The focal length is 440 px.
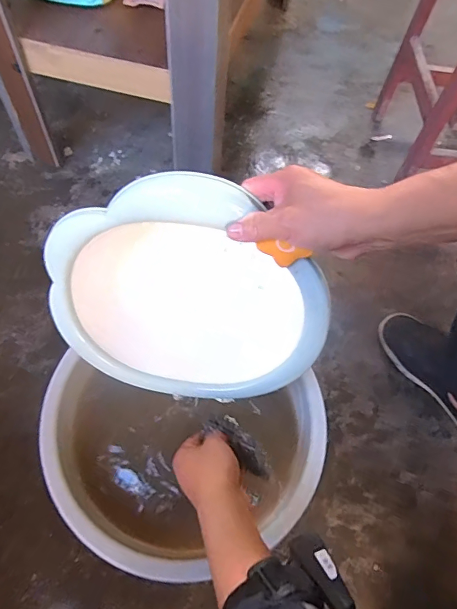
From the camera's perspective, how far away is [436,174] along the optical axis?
1.162 ft

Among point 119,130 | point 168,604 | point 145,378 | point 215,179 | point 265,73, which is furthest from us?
point 265,73

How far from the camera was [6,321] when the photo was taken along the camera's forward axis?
2.640 feet

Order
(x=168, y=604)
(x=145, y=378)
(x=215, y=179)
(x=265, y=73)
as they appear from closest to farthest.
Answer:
(x=215, y=179)
(x=145, y=378)
(x=168, y=604)
(x=265, y=73)

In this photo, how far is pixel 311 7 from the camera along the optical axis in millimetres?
1254

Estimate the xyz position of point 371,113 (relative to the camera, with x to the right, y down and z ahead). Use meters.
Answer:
(0.352, -0.472, 1.068)

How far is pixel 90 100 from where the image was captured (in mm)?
1036

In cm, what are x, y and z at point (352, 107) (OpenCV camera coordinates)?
(31.6, -50.5, 110.5)

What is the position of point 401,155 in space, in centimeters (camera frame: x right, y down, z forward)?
(40.9, -35.6, 104.1)

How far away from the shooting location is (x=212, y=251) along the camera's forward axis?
0.57 meters

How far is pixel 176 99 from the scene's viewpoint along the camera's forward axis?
0.74m

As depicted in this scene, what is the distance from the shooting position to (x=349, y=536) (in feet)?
2.30

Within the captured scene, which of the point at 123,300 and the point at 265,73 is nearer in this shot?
the point at 123,300

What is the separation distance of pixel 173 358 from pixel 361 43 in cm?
111.1

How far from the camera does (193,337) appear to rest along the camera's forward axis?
578 millimetres

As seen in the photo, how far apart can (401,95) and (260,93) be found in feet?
1.12

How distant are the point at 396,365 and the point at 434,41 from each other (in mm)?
983

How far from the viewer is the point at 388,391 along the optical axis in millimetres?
815

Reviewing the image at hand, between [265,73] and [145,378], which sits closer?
[145,378]

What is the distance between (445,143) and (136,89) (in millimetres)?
775

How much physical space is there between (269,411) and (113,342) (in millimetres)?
249

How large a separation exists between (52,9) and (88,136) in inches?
11.56

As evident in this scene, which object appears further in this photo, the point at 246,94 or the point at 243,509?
the point at 246,94
